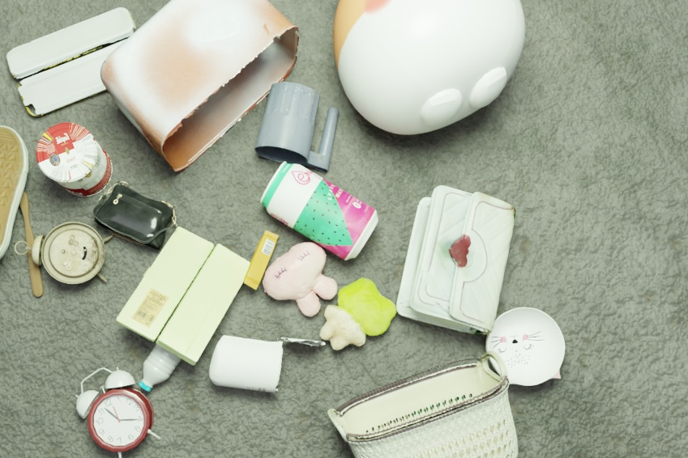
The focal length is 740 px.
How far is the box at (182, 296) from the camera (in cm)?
110.3
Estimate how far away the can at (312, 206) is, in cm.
111.7
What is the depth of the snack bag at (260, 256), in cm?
113.1
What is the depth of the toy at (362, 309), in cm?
112.1
